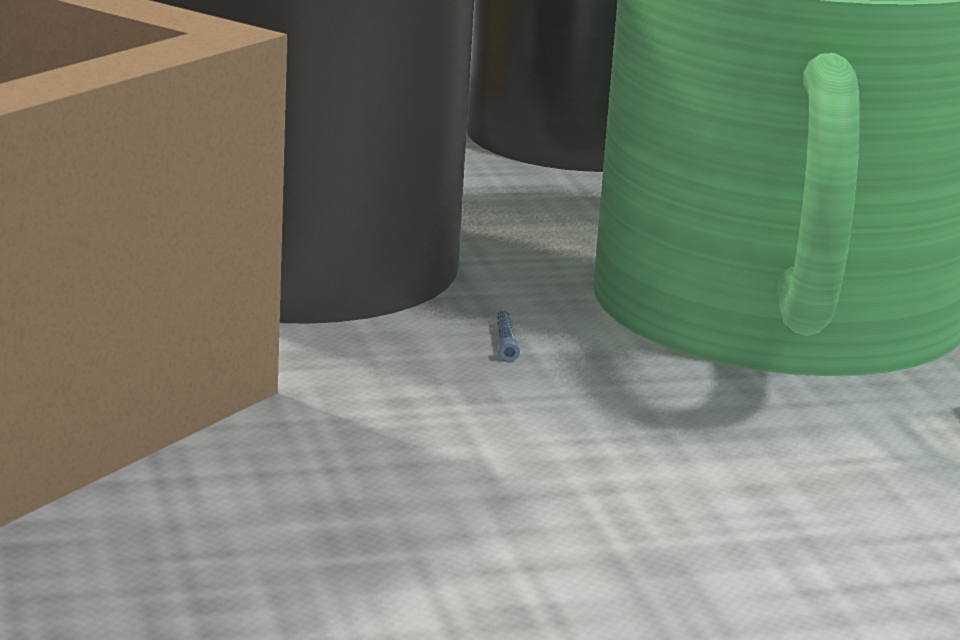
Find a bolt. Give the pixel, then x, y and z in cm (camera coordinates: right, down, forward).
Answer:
[507,338], at (0.6, 0.4, 46.2)

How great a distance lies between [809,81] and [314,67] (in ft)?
0.34

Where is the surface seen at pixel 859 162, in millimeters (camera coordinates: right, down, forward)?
(79, -33, 447)

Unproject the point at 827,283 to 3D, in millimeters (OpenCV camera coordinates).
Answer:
(68, -7, 420)

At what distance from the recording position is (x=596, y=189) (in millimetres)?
573

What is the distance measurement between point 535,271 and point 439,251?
3.2cm

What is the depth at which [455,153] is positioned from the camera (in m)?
0.49

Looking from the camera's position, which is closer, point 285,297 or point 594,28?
point 285,297

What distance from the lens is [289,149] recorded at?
1.508 feet

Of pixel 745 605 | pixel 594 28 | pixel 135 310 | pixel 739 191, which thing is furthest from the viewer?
pixel 594 28

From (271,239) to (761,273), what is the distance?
106mm

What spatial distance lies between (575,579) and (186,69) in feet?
0.38

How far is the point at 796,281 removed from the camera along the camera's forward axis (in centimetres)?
42.4

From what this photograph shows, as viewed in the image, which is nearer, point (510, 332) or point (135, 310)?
point (135, 310)

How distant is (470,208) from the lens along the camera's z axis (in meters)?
0.55

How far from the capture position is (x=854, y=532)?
39.8cm

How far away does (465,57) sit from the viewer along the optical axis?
0.48 metres

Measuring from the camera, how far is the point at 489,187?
0.57 m
